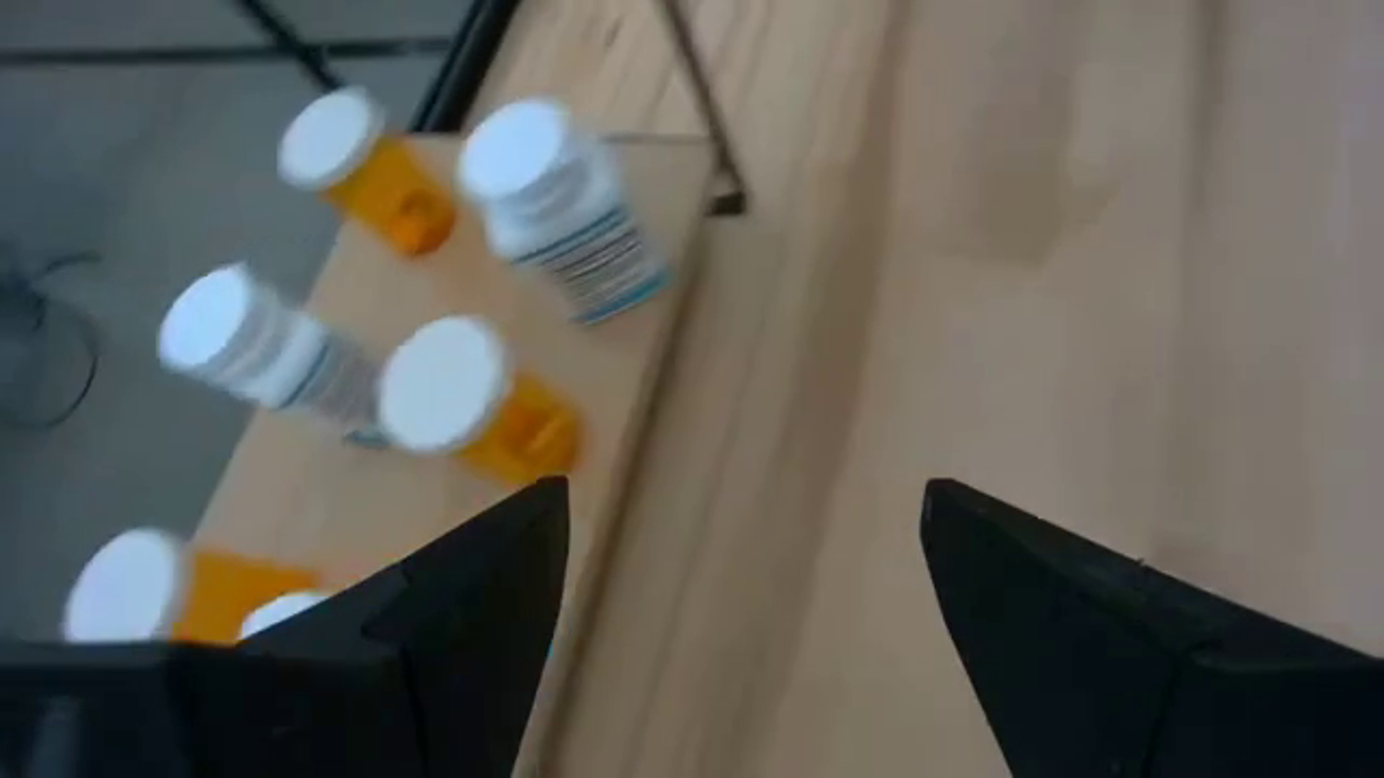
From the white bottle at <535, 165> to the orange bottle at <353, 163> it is 11.0 cm.
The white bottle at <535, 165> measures 4.9 cm across.
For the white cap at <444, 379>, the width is 4.6 cm.
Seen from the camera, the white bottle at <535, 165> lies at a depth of 21.7 cm.
